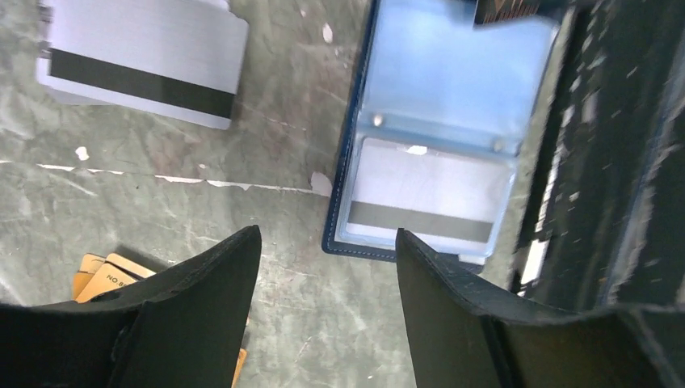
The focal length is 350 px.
Q: which is deeper the surface at column 284, row 218 or the surface at column 461, row 309
A: the surface at column 284, row 218
Q: Depth of the surface at column 510, row 200 minus depth of the surface at column 410, row 113?
A: about 2.8 cm
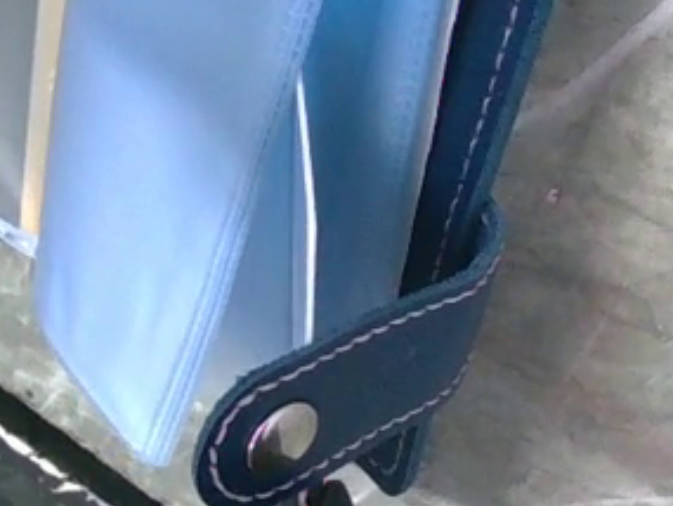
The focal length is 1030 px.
Q: which is deeper the surface at column 419, row 145 or the surface at column 383, row 495
A: the surface at column 383, row 495
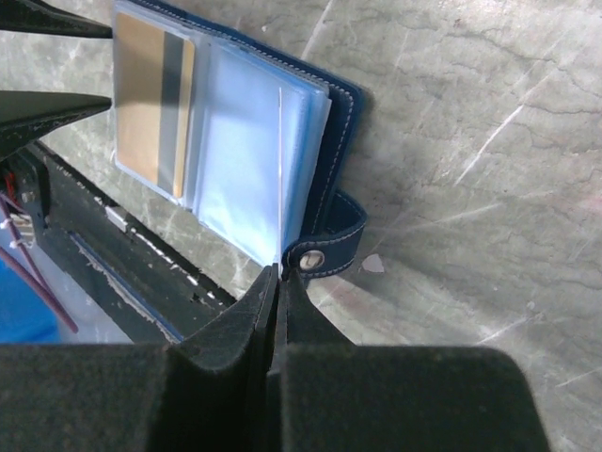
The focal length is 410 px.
Q: which is deeper the surface at column 229, row 70 or the surface at column 459, row 351
A: the surface at column 229, row 70
